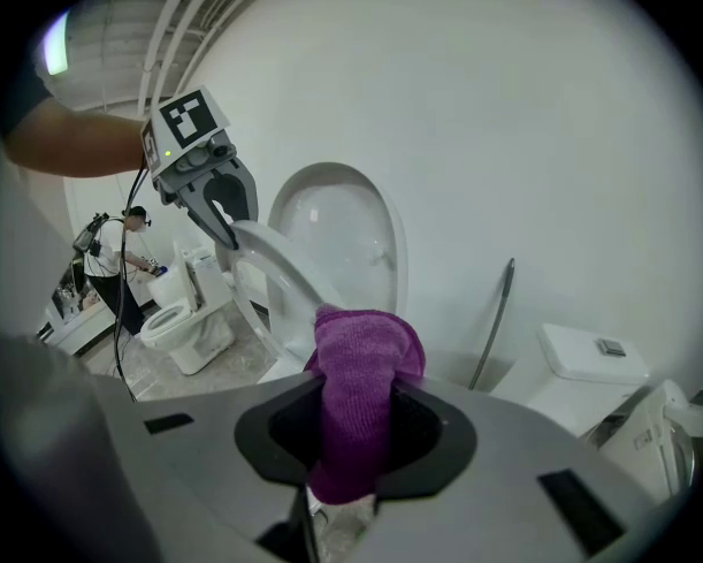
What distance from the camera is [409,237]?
1.954 ft

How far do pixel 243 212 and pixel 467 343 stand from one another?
0.844m

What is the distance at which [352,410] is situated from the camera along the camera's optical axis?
0.071 m

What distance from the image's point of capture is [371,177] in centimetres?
27.6

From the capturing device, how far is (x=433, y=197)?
496 mm

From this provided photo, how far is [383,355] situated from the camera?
8.3 centimetres

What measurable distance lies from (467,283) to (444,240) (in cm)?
17.8

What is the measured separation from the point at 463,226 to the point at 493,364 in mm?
609

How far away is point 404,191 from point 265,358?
128.3 cm

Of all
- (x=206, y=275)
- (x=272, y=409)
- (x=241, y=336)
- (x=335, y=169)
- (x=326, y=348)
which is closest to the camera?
(x=272, y=409)

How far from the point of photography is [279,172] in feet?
2.509

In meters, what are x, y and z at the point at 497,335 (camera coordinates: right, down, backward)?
(0.570, 0.210, -0.540)

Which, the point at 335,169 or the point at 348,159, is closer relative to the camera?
the point at 335,169

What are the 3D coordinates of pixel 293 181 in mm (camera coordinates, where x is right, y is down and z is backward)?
(-133, -230, -361)

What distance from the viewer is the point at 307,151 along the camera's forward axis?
2.105ft

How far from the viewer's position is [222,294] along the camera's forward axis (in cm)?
103.6

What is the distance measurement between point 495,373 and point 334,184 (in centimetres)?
95.6

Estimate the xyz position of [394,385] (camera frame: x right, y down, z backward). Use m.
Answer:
(0.021, 0.052, -0.078)

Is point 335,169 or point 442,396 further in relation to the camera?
point 335,169

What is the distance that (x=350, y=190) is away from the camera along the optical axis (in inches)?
12.78

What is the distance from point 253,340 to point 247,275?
0.557 meters

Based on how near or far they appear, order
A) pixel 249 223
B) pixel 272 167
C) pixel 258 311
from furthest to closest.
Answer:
pixel 258 311 → pixel 272 167 → pixel 249 223

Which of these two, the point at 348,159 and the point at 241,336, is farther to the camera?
the point at 241,336
